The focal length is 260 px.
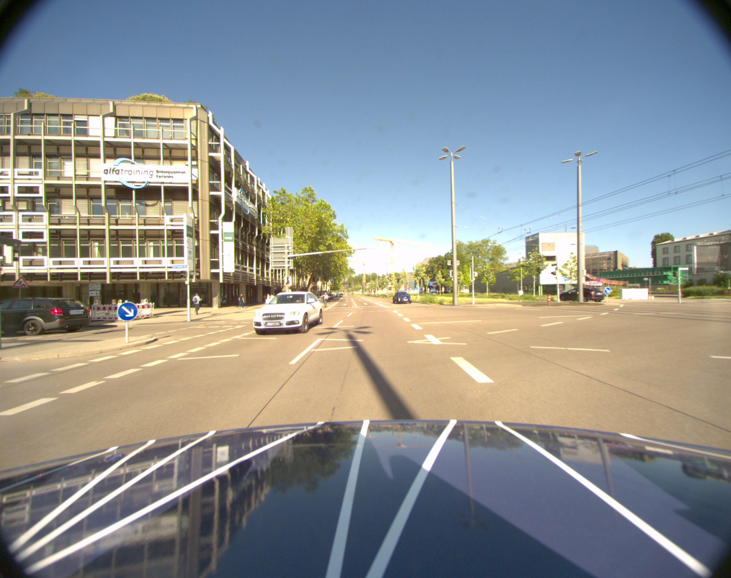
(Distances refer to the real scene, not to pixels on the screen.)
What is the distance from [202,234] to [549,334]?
29180mm

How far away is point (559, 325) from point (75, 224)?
39.2 meters

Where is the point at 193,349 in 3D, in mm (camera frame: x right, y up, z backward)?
(-5294, -1770, -7859)

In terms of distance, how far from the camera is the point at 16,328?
36.8ft

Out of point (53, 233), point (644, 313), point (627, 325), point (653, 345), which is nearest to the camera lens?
point (653, 345)

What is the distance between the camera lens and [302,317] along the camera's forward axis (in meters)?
9.41

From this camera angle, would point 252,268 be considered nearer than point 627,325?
No

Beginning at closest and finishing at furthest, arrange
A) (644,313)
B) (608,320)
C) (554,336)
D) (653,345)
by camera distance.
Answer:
1. (653,345)
2. (554,336)
3. (608,320)
4. (644,313)

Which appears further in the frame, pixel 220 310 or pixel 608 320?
pixel 220 310

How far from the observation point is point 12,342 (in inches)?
387

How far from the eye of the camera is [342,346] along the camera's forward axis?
7.69 metres

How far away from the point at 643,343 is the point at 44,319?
22.0m

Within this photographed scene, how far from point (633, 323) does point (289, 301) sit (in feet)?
46.4

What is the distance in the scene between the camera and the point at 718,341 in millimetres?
6786

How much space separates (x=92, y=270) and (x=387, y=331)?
29.8 m

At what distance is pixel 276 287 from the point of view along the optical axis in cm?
5127

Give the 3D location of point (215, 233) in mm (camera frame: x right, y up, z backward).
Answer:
(-16014, 6136, -27169)

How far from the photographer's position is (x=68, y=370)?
19.6 feet

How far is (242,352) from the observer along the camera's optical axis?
7.30 m

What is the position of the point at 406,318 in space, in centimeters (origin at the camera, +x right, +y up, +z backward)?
(222, -151, -1444)

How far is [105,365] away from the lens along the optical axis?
626cm

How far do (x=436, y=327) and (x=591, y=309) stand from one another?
12224mm
